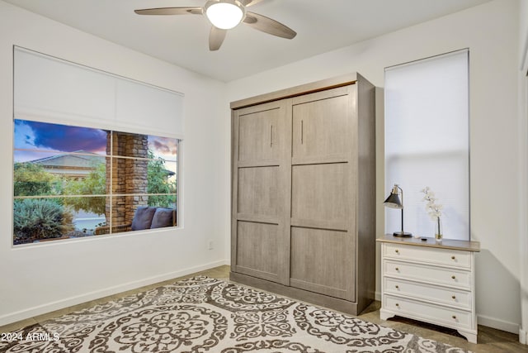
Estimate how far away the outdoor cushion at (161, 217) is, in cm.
403.9
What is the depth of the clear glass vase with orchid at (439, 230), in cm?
268.9
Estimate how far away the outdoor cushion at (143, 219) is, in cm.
384.4
